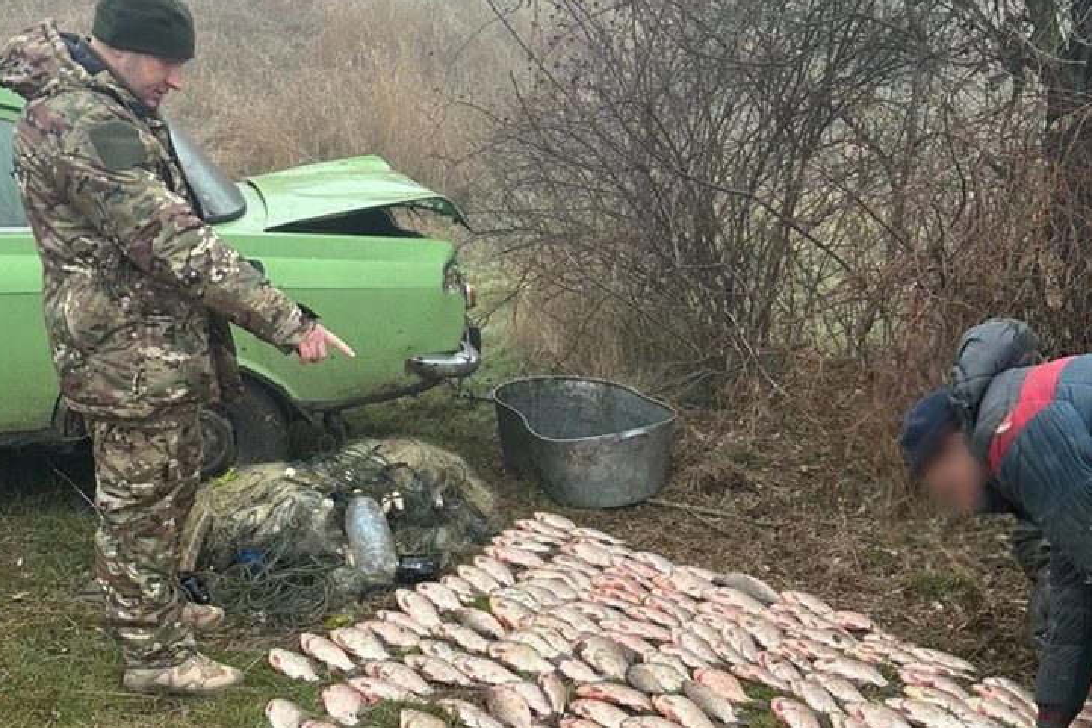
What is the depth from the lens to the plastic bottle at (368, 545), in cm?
499.6
